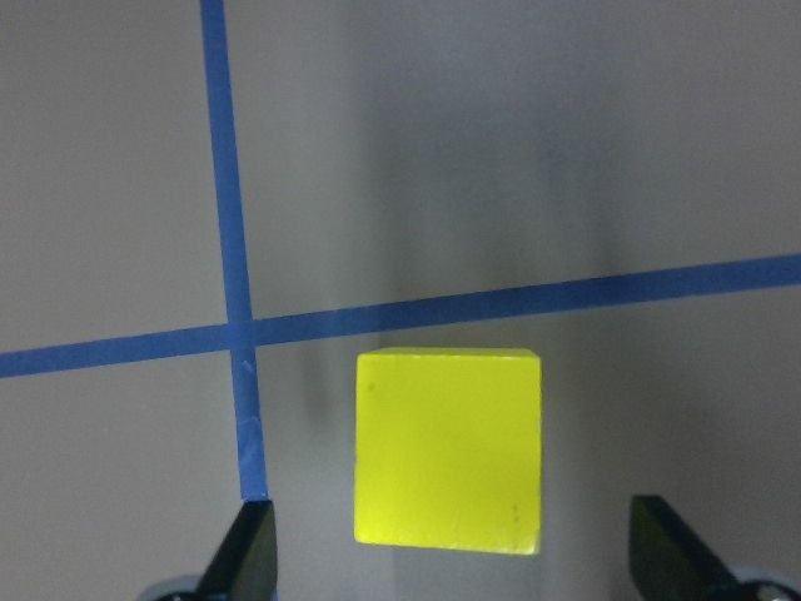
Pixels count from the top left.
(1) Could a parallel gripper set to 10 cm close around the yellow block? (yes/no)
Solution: Yes
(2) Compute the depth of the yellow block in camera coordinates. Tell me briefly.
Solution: Roughly 16.7 cm from the viewpoint.
